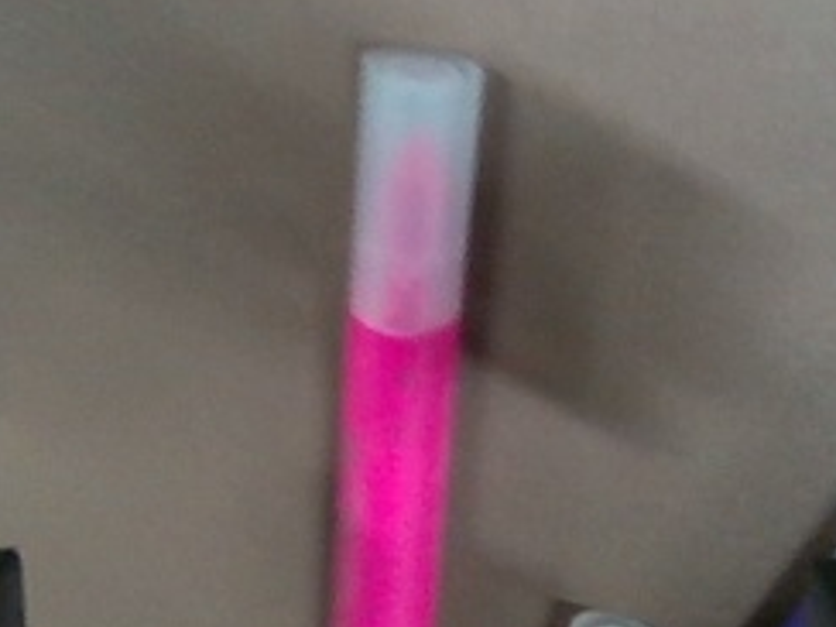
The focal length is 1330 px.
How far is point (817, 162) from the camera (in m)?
0.176
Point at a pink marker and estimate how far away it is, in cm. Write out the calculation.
Position in the image: (392, 501)
Opposite edges: (338, 458), (451, 464)
Size in the image = sqrt((451 - 338)^2 + (464 - 458)^2) = 113 px
Actual size ≈ 1.6 cm
Distance from the camera = focal length * actual size / size in the image = 1330 * 1.6 / 113 = 18.8 cm
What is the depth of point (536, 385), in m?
0.192
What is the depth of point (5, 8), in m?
0.181
